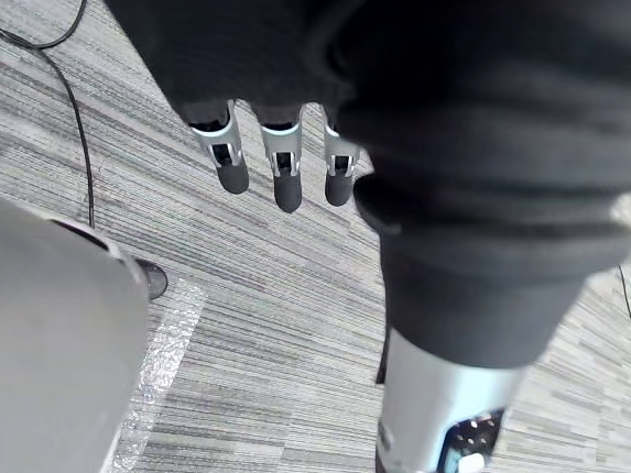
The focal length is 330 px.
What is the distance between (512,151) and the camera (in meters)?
0.053

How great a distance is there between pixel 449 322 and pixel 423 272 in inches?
0.47

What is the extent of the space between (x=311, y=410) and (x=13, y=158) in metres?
0.651

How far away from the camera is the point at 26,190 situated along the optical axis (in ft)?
1.585

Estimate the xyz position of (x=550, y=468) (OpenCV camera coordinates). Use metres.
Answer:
(0.825, 0.816, 1.122)

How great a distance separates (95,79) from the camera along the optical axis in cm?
53.3

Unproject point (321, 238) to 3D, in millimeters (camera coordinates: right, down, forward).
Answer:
(12, 5, 706)

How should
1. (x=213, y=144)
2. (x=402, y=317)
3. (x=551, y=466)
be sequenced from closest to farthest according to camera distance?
(x=402, y=317), (x=213, y=144), (x=551, y=466)

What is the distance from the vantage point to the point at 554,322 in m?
0.070

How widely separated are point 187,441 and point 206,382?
0.320 feet

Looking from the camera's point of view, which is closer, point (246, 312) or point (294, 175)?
point (294, 175)

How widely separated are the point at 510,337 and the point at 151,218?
0.578 metres

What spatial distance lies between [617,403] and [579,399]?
38.1 centimetres

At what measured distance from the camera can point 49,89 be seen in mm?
504

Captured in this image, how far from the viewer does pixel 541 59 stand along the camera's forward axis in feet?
0.155

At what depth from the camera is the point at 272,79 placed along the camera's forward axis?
8.1cm

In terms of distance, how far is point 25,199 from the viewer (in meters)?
0.481

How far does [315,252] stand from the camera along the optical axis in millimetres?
698

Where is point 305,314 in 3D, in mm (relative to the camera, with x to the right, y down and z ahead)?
(-20, 161, 678)

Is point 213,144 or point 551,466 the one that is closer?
point 213,144

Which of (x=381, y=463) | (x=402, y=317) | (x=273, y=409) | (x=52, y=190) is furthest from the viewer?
(x=273, y=409)

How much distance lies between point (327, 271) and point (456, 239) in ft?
2.140

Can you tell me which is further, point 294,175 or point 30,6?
point 30,6
